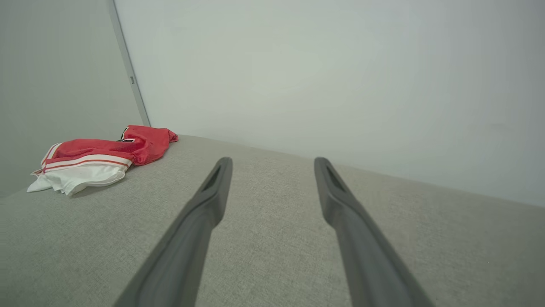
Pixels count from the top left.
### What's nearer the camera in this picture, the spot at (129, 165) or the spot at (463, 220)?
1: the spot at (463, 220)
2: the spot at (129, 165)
1: the spot at (463, 220)

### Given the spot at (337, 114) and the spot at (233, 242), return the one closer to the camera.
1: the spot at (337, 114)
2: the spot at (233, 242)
2: the spot at (233, 242)

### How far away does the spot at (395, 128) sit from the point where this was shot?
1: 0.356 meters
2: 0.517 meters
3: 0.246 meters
2: 0.517 meters

